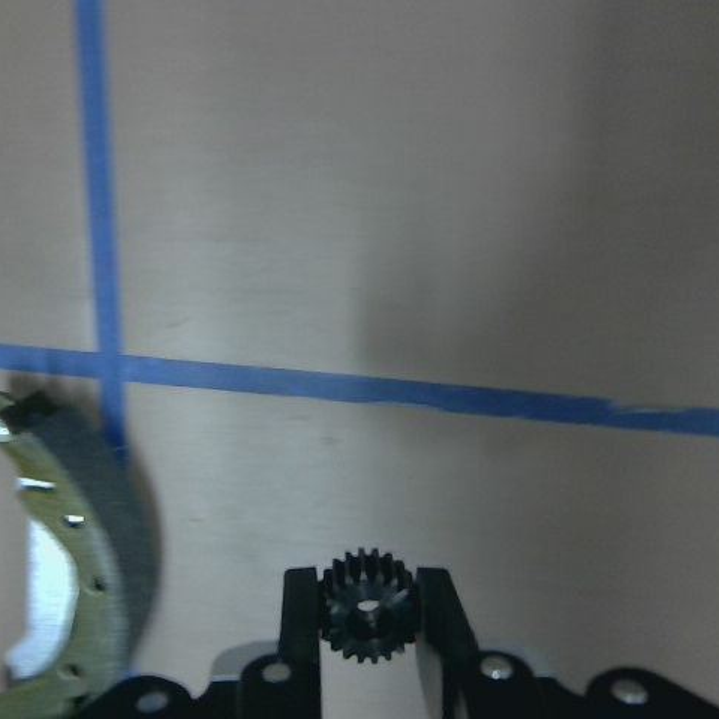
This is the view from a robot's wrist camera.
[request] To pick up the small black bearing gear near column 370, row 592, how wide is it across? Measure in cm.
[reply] 1.9
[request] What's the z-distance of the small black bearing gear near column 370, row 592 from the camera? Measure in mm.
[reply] 145
